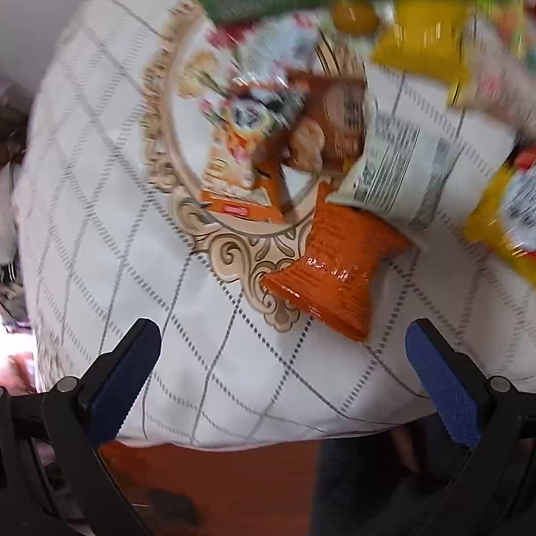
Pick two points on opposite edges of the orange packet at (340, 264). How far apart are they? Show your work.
Real size ≈ 7.1 cm
Endpoints: (310, 314), (372, 214)
Size in pixels = √((372 − 310)² + (314 − 214)²) = 118 px
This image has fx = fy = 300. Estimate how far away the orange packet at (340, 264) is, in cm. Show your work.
Distance = focal length × real size ÷ size in pixels = 300 × 7.1 ÷ 118 = 18.1 cm
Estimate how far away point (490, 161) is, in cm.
16.6
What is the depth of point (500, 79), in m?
0.156
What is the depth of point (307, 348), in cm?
18.6
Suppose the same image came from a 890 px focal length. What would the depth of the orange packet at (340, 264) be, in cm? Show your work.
Distance = focal length × real size ÷ size in pixels = 890 × 7.1 ÷ 118 = 53.6 cm
